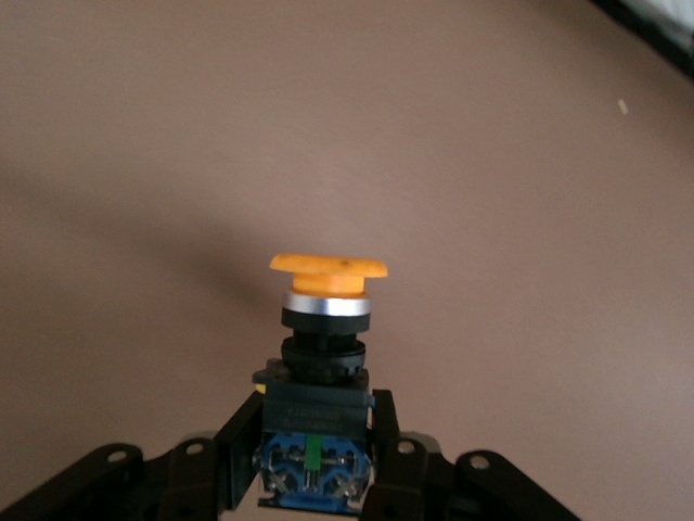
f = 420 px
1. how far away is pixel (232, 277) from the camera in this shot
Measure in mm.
The depth is 353mm.
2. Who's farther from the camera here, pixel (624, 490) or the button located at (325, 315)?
Pixel (624, 490).
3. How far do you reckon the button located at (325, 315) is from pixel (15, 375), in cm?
Roughly 34.2cm in a straight line.
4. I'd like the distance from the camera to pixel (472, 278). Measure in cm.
38.5cm, roughly.
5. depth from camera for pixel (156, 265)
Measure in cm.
Roughly 34.4cm.
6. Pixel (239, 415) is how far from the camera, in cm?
Pixel (239, 415) sits about 13.8cm away.
